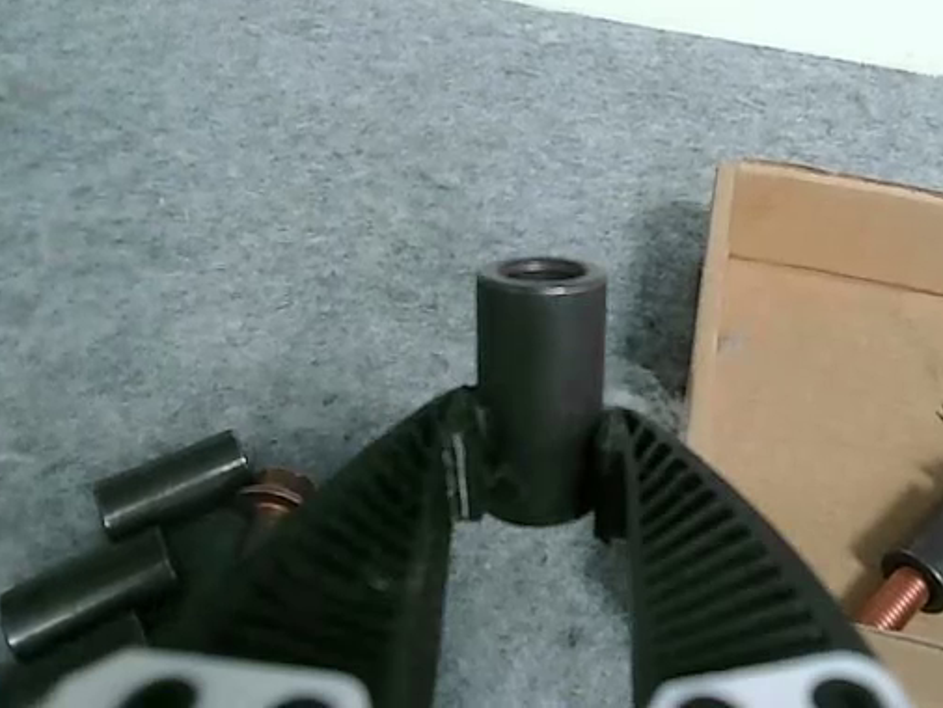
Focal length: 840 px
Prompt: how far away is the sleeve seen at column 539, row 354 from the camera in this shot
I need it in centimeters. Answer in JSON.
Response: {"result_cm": 11.8}

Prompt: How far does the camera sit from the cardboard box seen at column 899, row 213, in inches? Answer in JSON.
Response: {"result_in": 11.3}

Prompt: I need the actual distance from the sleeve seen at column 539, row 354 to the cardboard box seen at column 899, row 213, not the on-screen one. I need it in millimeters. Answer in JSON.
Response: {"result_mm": 206}

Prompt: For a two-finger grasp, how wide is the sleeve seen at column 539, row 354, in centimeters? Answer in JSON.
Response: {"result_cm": 1.9}

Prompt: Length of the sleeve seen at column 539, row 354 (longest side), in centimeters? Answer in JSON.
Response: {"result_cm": 4.0}

